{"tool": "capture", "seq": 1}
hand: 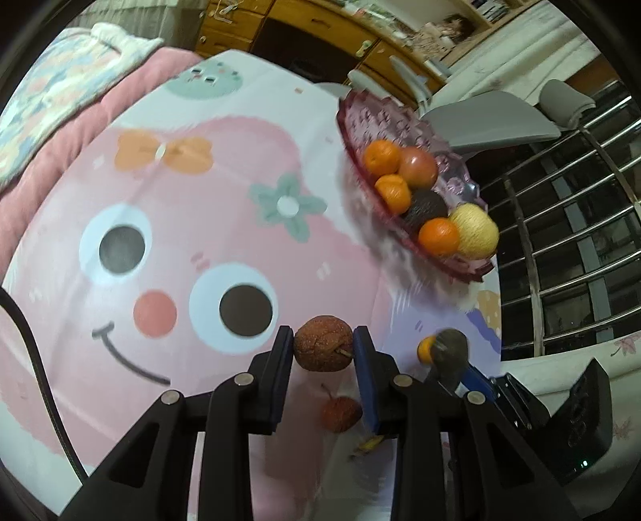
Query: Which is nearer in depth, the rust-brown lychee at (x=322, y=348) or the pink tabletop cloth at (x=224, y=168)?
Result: The rust-brown lychee.
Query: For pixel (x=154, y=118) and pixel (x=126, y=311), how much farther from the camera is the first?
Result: Approximately 45 mm.
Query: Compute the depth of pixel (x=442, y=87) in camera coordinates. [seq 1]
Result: Approximately 670 mm.
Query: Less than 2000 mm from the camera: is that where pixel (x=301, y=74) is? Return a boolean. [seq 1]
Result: True
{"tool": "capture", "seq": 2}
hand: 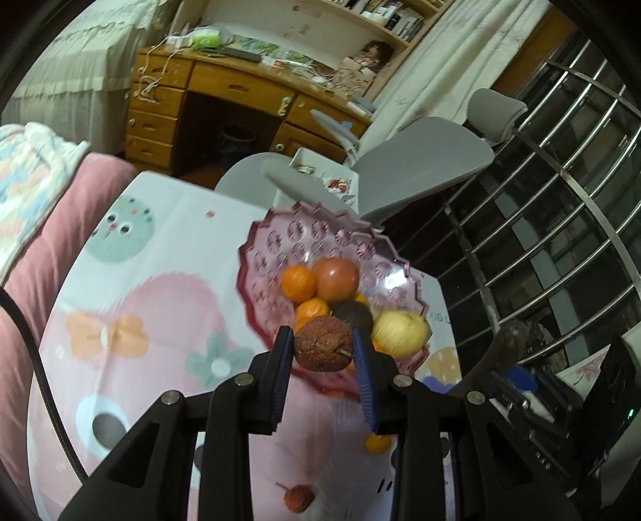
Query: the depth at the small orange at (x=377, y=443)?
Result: Approximately 234 mm.
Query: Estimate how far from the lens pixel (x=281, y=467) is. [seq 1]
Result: Approximately 145 mm.
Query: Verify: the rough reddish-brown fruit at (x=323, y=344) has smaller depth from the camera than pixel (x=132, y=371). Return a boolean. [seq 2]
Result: True
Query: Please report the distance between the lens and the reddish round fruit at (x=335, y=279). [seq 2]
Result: Approximately 302 mm.
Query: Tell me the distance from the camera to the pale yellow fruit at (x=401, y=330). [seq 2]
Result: Approximately 255 mm.
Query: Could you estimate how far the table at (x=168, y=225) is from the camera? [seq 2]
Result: Approximately 289 mm.
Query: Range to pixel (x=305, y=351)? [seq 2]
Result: Approximately 111 mm.
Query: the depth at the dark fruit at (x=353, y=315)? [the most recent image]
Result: Approximately 286 mm.
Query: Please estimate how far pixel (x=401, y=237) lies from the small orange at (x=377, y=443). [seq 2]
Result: Approximately 841 mm.
